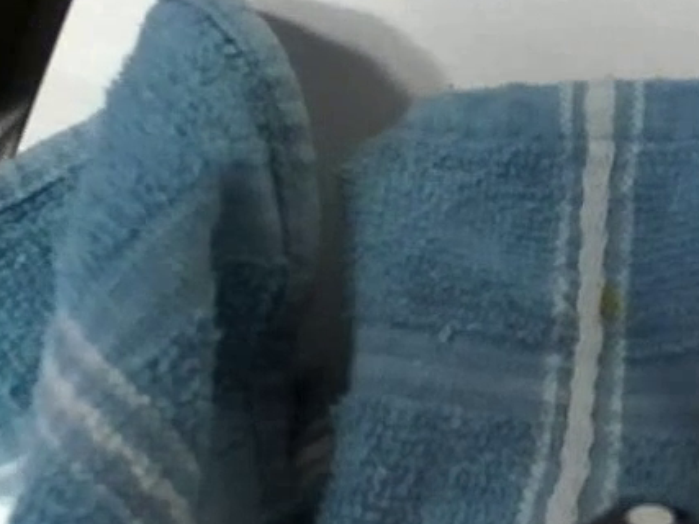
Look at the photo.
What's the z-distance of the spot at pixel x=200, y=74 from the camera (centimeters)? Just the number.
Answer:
19.9
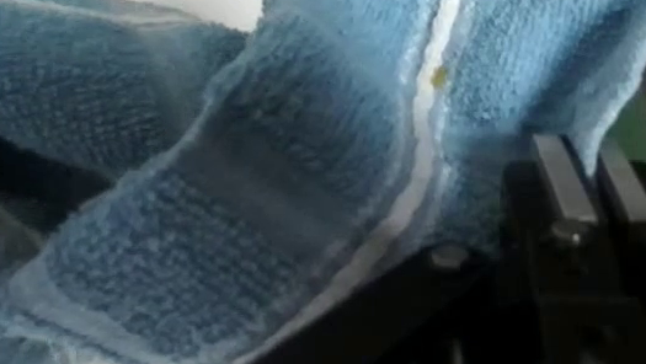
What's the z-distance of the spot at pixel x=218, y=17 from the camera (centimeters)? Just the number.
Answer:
45.9
